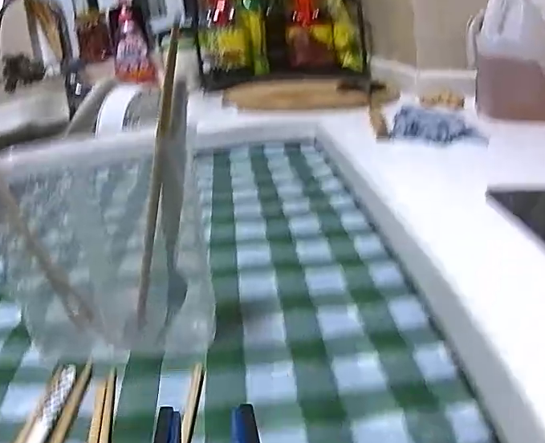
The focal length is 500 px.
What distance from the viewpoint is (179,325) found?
13.31 inches

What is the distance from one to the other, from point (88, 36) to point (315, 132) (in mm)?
822

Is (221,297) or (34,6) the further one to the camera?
(34,6)

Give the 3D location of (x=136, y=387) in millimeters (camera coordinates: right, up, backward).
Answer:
(-89, -109, -305)

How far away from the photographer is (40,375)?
1.049 feet

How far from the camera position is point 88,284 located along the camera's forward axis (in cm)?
32.0

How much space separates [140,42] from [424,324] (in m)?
1.098

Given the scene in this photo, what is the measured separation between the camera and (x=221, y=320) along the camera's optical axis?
372mm

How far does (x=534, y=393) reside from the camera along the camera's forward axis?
201mm

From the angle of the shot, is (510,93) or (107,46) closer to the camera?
(510,93)

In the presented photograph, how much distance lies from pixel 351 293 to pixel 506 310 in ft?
0.491

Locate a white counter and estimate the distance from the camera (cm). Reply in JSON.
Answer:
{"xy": [486, 276], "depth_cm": 30.3}

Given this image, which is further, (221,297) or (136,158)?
(221,297)

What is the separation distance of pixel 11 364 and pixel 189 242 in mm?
173

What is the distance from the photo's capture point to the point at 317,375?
30.6 cm

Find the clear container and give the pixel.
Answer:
[109,252]

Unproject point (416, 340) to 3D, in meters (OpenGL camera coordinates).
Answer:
(0.103, -0.080, -0.331)

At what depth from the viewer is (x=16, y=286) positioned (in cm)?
31.9

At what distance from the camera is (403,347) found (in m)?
0.326
